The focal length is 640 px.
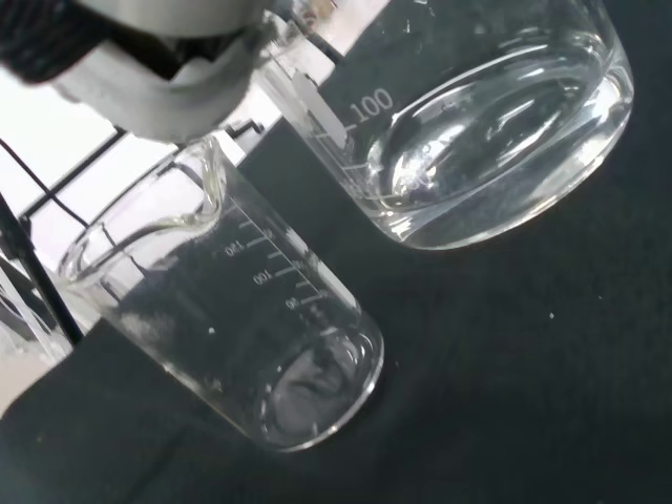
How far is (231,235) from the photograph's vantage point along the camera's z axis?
0.194 m

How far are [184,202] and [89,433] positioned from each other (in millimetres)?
203

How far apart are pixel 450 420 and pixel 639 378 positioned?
0.054 m

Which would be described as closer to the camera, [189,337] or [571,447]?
[571,447]

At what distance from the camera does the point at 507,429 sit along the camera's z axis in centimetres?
17.6

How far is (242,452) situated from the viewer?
0.243m

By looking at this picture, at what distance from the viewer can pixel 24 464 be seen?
1.179 feet

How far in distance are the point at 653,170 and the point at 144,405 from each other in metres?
0.251

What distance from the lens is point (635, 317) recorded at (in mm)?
178

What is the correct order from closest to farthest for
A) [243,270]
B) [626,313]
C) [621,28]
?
[626,313] < [243,270] < [621,28]

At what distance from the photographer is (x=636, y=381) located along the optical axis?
162mm

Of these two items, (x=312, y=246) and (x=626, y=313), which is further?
(x=312, y=246)

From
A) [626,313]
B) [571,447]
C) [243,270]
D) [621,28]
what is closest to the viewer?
[571,447]

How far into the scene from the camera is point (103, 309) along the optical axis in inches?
7.71

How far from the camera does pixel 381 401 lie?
21.6 centimetres

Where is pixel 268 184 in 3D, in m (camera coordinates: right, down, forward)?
(-0.052, -0.050, 0.470)

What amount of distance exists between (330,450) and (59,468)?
18.5 cm

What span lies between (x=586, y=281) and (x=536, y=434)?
0.179ft

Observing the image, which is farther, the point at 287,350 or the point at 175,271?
the point at 287,350

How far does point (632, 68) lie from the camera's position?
0.901 feet

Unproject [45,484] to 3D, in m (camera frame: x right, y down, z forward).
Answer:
(-0.147, 0.116, 0.324)

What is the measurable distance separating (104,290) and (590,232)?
15.6cm

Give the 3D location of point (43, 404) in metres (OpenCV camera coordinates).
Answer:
(-0.187, 0.097, 0.411)
